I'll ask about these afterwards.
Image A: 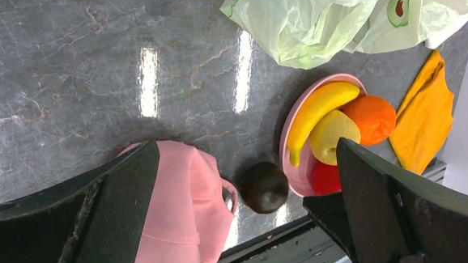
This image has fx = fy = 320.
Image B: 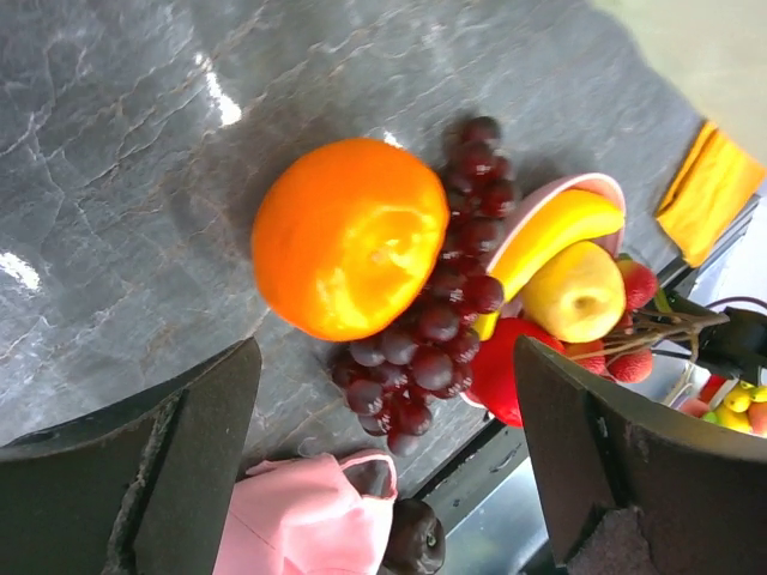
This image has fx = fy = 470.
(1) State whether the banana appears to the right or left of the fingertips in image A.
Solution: Right
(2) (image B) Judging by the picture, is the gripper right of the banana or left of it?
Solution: Left
